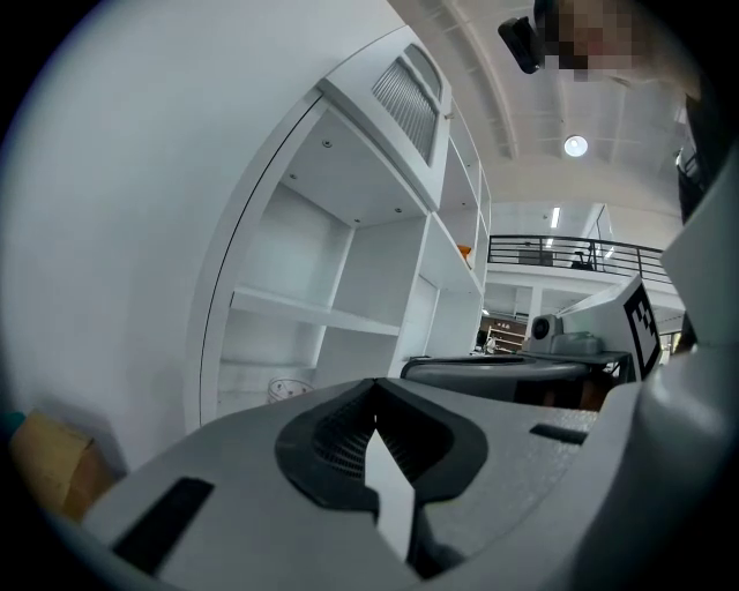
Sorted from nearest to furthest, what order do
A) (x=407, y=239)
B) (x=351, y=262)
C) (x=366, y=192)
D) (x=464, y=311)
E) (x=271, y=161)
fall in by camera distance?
(x=271, y=161)
(x=366, y=192)
(x=407, y=239)
(x=351, y=262)
(x=464, y=311)

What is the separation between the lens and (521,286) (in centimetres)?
316.0

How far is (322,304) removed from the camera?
468mm

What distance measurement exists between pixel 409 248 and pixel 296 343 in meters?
0.36

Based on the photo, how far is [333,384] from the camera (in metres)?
0.39

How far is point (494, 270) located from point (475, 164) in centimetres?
360.9

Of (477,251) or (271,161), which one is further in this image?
(477,251)

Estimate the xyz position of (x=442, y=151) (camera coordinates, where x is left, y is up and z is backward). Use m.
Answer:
(-0.172, 0.346, -0.334)

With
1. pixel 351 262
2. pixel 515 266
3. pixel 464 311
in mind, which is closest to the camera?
pixel 351 262

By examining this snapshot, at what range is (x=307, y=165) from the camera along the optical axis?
0.26m

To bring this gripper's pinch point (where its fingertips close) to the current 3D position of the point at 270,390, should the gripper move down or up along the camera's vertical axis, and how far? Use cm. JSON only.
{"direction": "down", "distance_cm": 18.3}

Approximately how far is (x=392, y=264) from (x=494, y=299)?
532.2 cm

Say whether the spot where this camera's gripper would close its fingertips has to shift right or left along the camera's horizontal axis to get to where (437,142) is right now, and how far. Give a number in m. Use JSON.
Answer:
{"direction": "right", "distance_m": 0.143}

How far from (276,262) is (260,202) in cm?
26.4

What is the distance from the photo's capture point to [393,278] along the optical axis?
35.1cm

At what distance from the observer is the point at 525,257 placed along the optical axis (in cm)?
322.6

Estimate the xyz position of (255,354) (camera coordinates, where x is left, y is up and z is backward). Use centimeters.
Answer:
(27.1, -14.1, -35.4)

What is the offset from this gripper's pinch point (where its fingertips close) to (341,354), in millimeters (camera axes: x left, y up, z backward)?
(79, -88, -284)

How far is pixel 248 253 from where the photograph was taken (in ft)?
1.04

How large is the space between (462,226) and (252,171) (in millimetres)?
781

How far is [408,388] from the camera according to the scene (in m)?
0.09

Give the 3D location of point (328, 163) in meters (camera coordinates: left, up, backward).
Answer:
(0.072, 0.222, -0.249)

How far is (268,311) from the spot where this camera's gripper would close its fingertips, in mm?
118

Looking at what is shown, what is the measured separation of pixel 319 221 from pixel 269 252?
0.500 feet

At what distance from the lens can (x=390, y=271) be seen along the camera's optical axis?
0.36 metres

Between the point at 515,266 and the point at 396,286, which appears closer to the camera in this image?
the point at 396,286

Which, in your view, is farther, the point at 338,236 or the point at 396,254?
the point at 338,236
